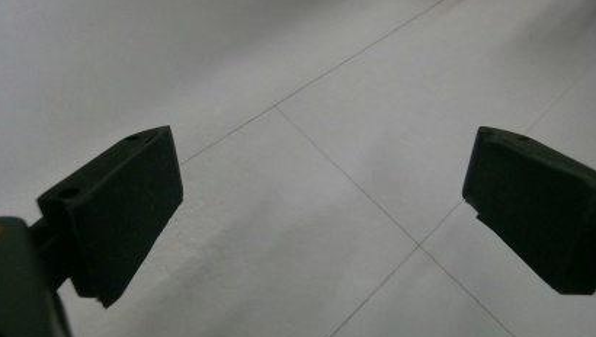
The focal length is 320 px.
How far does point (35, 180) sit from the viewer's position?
0.435 ft

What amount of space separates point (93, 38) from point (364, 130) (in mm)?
157

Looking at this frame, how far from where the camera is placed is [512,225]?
2.62 inches

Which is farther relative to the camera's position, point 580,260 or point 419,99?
point 419,99

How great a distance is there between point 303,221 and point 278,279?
0.97 inches

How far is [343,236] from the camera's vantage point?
0.415 ft

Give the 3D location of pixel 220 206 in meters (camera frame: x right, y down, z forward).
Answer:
(-0.032, 0.016, 0.130)

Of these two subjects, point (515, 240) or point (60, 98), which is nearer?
point (515, 240)

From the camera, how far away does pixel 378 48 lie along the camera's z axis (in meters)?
0.181

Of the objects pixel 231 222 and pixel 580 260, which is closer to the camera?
pixel 580 260

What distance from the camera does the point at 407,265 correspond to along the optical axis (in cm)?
12.2

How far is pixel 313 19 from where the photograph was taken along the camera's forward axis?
0.191 meters

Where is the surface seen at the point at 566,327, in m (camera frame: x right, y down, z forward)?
(0.098, 0.058, 0.113)

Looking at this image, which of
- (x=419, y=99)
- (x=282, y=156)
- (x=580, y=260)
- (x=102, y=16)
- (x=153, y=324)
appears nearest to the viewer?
(x=580, y=260)

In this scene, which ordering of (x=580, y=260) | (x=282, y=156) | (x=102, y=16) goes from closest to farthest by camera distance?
(x=580, y=260), (x=282, y=156), (x=102, y=16)

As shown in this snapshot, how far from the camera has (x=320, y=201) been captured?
134 millimetres

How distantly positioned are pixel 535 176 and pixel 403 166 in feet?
0.279

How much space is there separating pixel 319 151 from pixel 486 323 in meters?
0.093

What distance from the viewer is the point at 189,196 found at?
0.132 m

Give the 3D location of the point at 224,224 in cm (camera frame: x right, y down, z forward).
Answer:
(-2.9, 2.2, 12.7)

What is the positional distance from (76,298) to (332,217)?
0.315 ft

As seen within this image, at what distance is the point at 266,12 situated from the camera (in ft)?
0.632

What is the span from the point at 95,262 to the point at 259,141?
9.6 cm
